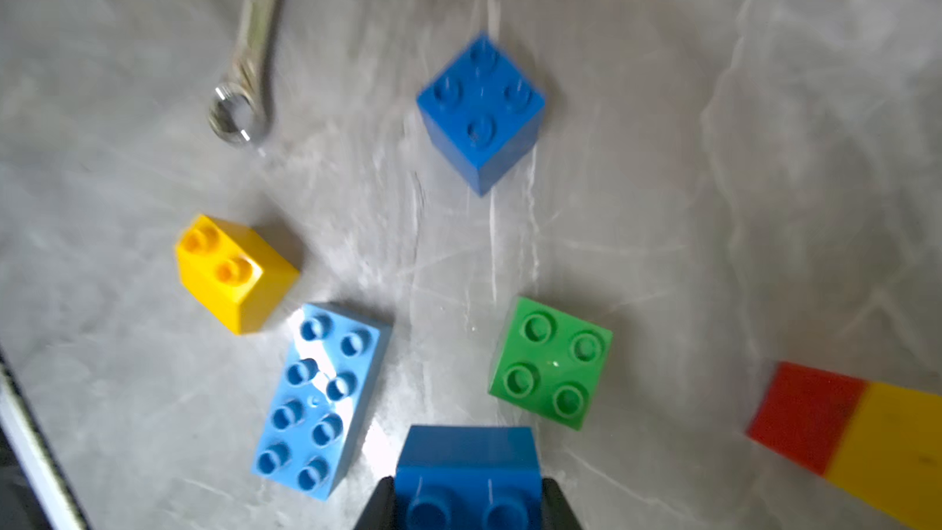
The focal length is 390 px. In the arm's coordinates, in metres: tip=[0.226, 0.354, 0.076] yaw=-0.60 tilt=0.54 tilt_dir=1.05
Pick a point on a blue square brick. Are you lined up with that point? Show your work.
Blue square brick: at (468, 473)
Going straight down, the gripper lands at: (470, 501)
Gap right in the picture ≈ 0.000 m
Gap up in the picture ≈ 0.011 m
Picture right, in the arm's axes = (cos(yaw), sin(yaw)) = (cos(-0.60), sin(-0.60)) = (0.825, -0.565)
Picture up, in the arm's axes = (-sin(yaw), cos(yaw)) = (0.565, 0.825)
Move = gap right · picture right + gap up · picture up = 0.000 · (0.825, -0.565) + 0.011 · (0.565, 0.825) = (0.006, 0.009) m
Target = tip + move = (0.226, 0.354) + (0.006, 0.009) = (0.232, 0.363) m
Distance to move = √(0.006² + 0.009²) = 0.011 m
Lined up (within 0.02 m)? 0.011 < 0.02, so yes
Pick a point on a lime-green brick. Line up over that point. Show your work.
Lime-green brick: at (554, 349)
Going straight down, the gripper lands at: (470, 501)
Gap right in the picture ≈ 0.025 m
Gap up in the picture ≈ 0.031 m
Picture right, in the arm's axes = (cos(yaw), sin(yaw)) = (cos(-0.60), sin(-0.60)) = (0.825, -0.565)
Picture up, in the arm's axes = (-sin(yaw), cos(yaw)) = (0.565, 0.825)
Move = gap right · picture right + gap up · picture up = 0.025 · (0.825, -0.565) + 0.031 · (0.565, 0.825) = (0.038, 0.011) m
Target = tip + move = (0.226, 0.354) + (0.038, 0.011) = (0.264, 0.365) m
Distance to move = √(0.038² + 0.011²) = 0.040 m
Lined up before the move (within 0.02 m)? 0.040 ≥ 0.02, so no
